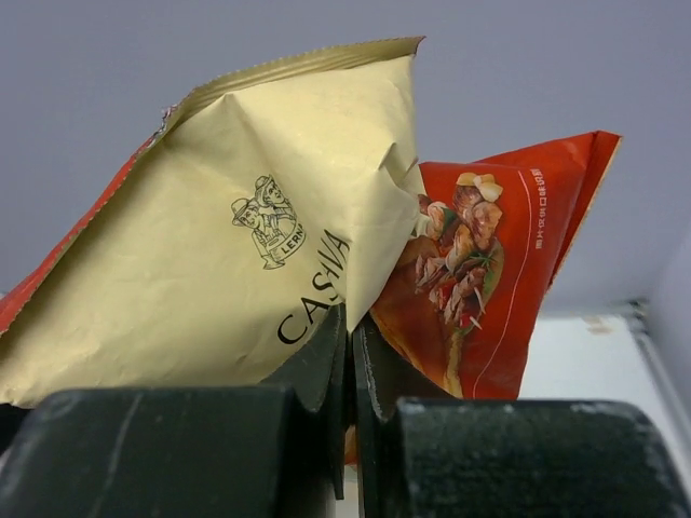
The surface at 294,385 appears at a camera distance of 8.0 centimeters.
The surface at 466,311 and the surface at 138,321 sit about 11.5 centimeters from each other.
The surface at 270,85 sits 13.7 centimeters from the camera.
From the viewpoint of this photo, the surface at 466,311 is 16.5 centimeters away.
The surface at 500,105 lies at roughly 46.1 centimeters from the camera.
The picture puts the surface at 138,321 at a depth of 12.6 centimeters.
